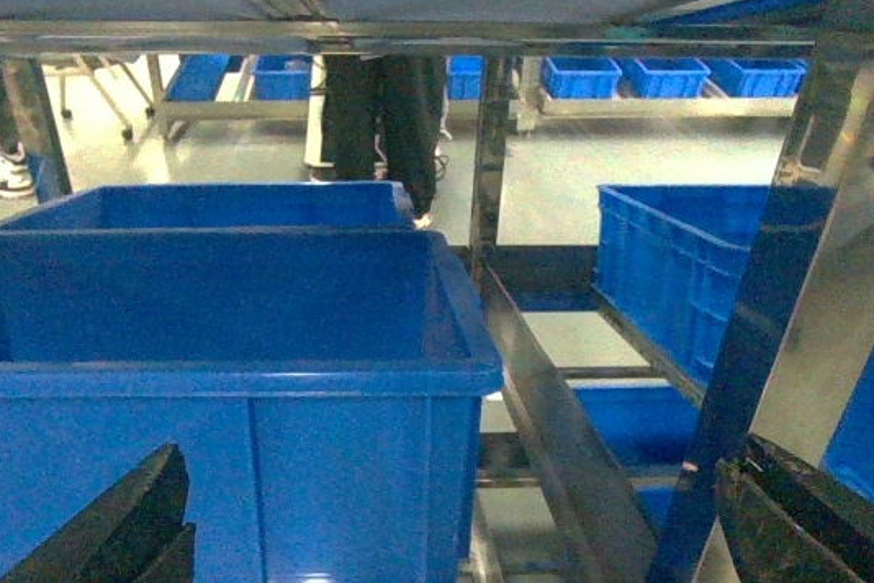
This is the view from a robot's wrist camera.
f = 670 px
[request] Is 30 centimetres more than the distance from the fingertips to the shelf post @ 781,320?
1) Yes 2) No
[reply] 1)
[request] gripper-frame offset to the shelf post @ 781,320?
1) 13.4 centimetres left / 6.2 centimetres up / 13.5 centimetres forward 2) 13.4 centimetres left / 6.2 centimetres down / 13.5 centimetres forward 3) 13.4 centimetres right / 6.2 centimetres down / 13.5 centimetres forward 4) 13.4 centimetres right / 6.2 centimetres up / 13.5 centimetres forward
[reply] 3)
